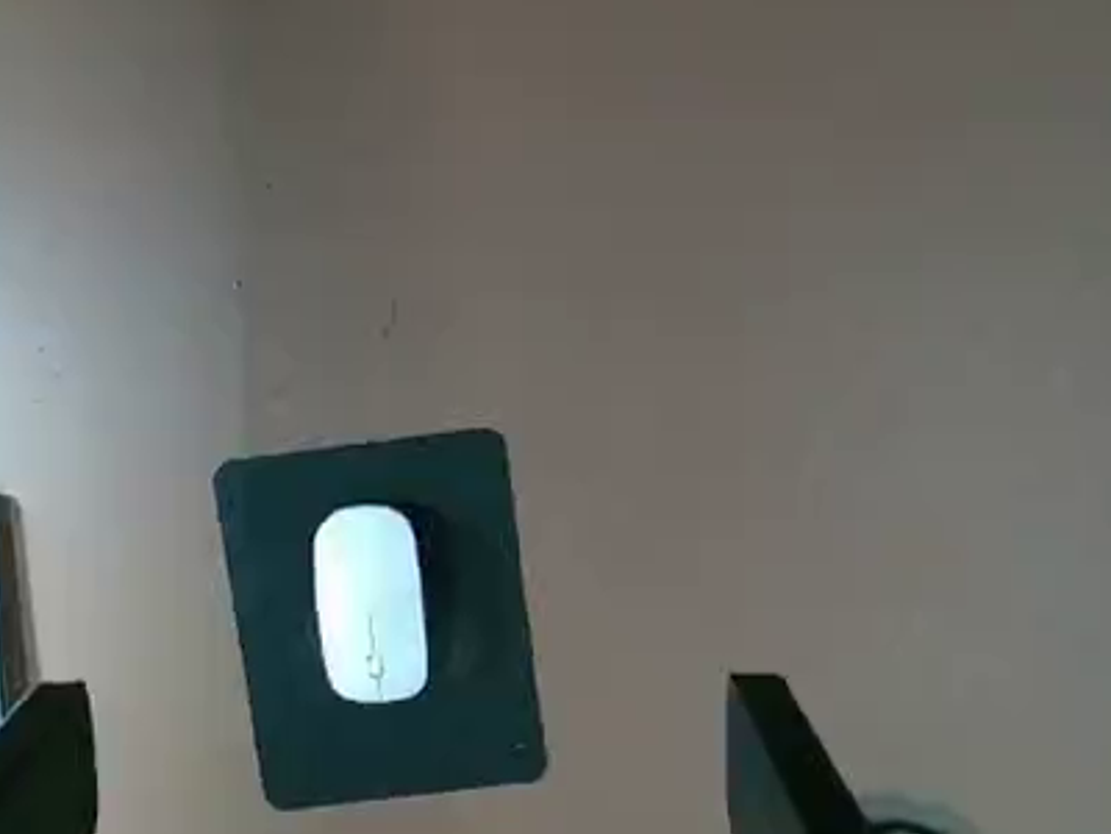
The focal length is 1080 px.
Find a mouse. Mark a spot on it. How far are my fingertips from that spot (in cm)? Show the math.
Where the fingertips would meet: pixel (419, 682), depth ≈ 15.6 cm
Mouse: pixel (370, 601), depth ≈ 58.8 cm
Forward = object depth - fingertip depth = 58.8 - 15.6 = 43.2 cm
Right of the fingertips ≈ -5.0 cm
Down from the fingertips ≈ 10.8 cm
Straight-line distance = √(forward² + right² + down²) = √(43.2² + (-5.0)² + 10.8²) = 44.8 cm
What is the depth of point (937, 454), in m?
0.597
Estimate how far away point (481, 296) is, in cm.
59.3
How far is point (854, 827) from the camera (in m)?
0.104
